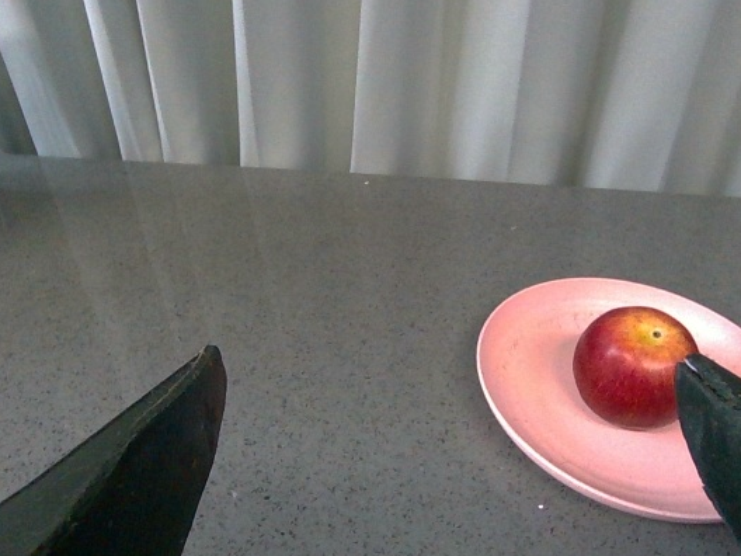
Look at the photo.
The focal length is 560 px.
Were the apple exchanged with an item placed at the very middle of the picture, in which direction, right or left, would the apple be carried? left
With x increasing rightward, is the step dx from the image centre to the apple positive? yes
